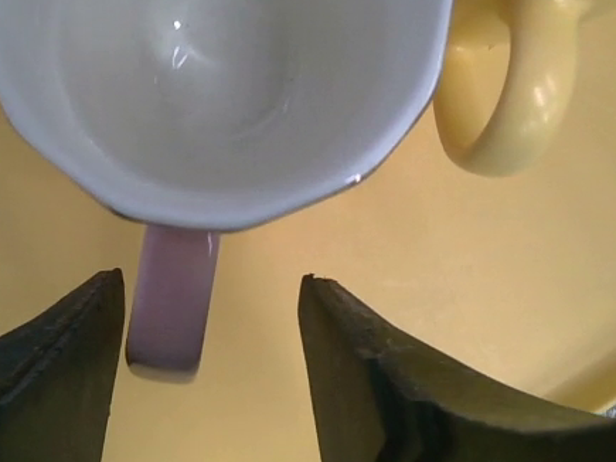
The spot at (534, 118) is at a depth of 13.0 centimeters.
From the viewpoint of this photo, the spot at (310, 114) is 11.4 centimeters away.
In terms of distance to the camera, between the spot at (350, 252) and the spot at (298, 199) the larger belongs to the spot at (350, 252).
The distance between the lens and the spot at (282, 427) is 22.2 centimeters.
The z-distance from the camera to the spot at (500, 231) is 22.5 centimeters.
The range from the camera to the spot at (332, 234) is 21.8 centimeters.
